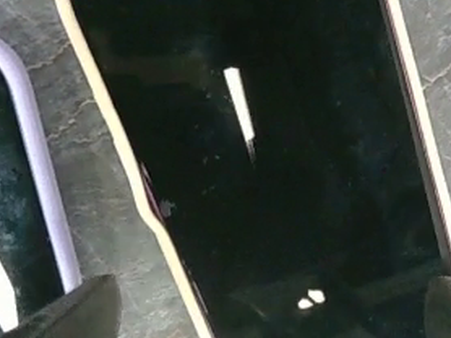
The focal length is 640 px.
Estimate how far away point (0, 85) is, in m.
0.138
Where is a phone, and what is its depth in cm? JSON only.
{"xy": [229, 12], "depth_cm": 14.9}
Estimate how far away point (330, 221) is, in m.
0.168
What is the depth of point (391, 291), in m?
0.178
